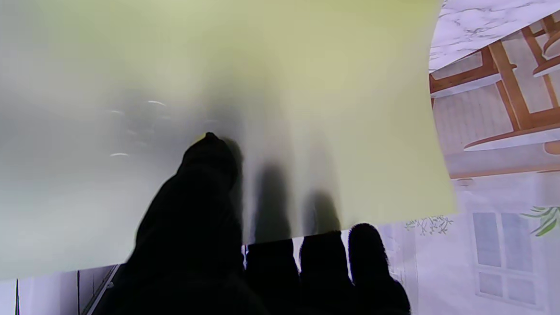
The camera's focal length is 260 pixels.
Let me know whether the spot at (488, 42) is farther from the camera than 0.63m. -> no
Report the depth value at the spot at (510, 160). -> 46.7cm
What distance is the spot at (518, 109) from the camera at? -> 45.7cm
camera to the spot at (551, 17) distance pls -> 39.9cm
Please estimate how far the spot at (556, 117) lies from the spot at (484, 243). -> 23.9cm
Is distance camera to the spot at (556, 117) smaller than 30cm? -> no
